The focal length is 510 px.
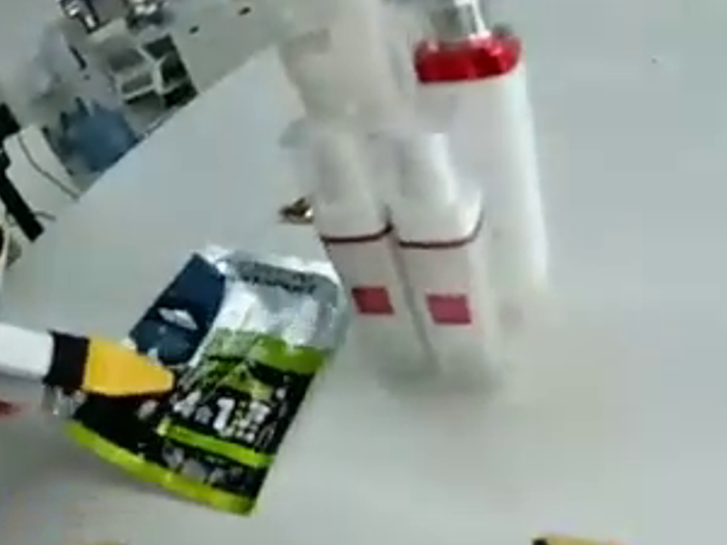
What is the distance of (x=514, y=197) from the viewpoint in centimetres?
19.5

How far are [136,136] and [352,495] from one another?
12.129 feet

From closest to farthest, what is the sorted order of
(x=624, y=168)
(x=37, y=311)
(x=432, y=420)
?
(x=432, y=420) < (x=624, y=168) < (x=37, y=311)

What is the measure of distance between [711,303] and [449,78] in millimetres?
160

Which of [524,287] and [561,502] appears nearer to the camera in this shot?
[561,502]

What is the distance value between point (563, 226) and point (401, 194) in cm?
15.5

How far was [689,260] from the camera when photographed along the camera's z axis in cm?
22.6

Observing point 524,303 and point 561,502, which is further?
point 524,303

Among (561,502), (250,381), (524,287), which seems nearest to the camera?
(561,502)

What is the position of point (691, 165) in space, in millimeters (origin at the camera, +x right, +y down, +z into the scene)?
(220, -76, 285)

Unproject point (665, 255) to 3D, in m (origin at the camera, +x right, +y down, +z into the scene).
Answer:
(0.159, -0.012, 0.234)

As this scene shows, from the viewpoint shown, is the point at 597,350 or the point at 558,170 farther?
the point at 558,170

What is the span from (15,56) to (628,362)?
4.745 metres

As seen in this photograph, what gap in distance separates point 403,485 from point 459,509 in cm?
2.5

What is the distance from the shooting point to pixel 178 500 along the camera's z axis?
206mm

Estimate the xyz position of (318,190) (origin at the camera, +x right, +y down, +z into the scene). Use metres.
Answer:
(-0.015, -0.029, 0.174)

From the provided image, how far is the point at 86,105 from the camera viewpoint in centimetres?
334.4

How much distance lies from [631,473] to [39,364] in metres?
0.253

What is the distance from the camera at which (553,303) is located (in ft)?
0.767

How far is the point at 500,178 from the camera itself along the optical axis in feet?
0.622

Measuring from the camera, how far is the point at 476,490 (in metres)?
0.174

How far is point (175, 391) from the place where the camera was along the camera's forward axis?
0.824ft

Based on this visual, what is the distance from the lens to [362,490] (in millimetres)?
188
